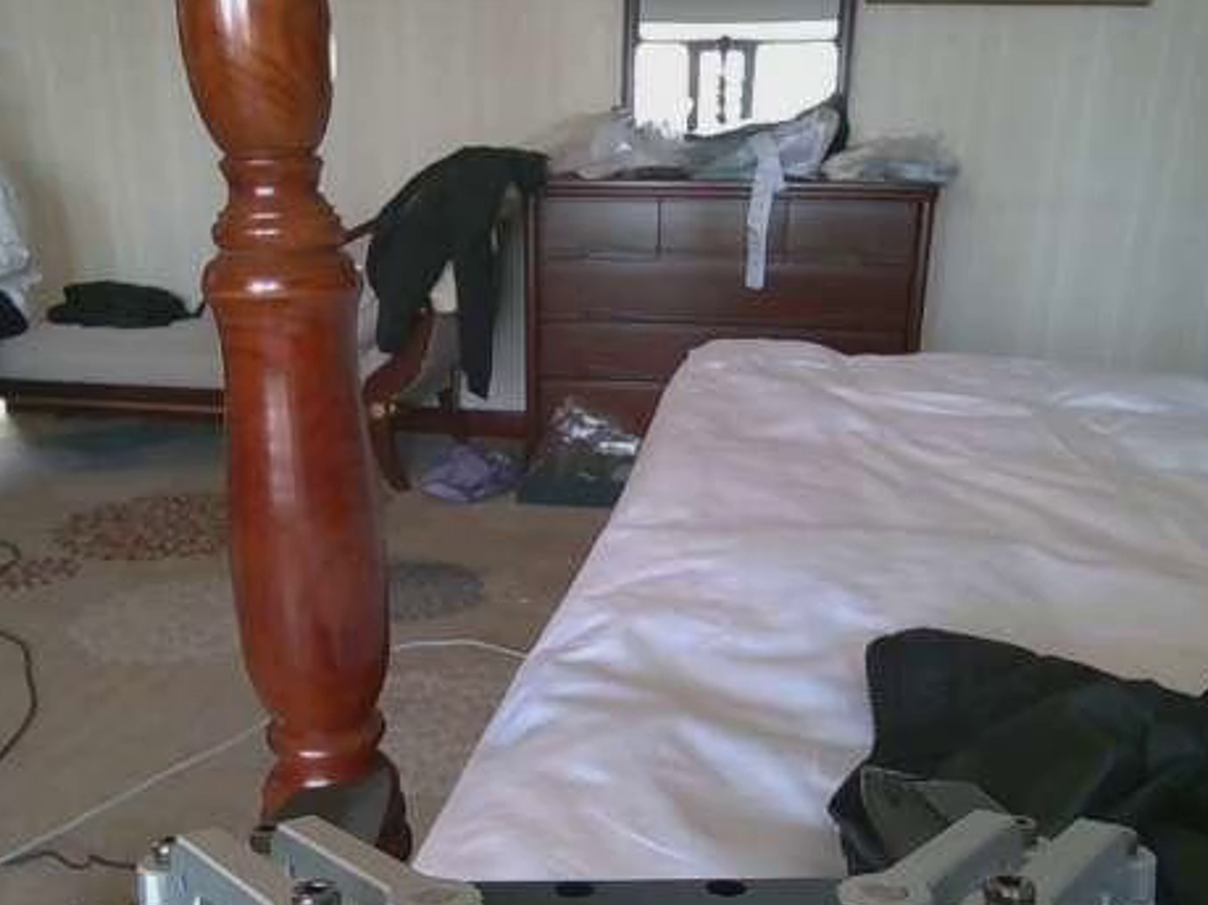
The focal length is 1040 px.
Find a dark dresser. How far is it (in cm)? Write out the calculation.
Pixel: (635, 261)
Endpoints: (530, 306), (922, 310)
Apparent size = sqrt((922 - 530)^2 + (310 - 306)^2) = 392 px
Physical size: about 113.9 cm
Distance from the camera = focal length * physical size / apparent size = 1040 * 113.9 / 392 = 302.2 cm
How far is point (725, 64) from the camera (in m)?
3.203
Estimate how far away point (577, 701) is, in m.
0.544
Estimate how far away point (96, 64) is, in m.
3.566
